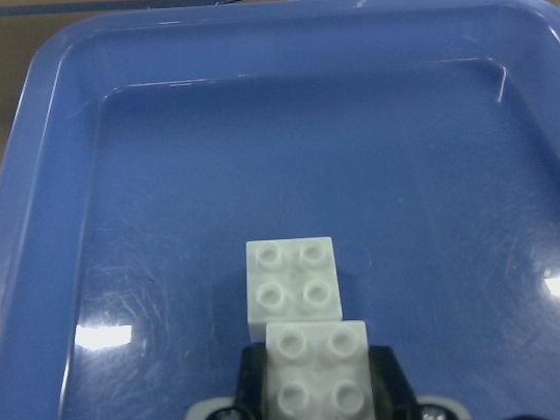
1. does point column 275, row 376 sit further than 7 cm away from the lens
Yes
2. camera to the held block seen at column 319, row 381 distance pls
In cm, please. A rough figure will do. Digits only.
15
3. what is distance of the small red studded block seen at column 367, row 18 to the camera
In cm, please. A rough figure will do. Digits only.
Can't see any small red studded block
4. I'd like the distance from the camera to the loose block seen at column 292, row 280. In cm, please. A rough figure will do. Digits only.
17
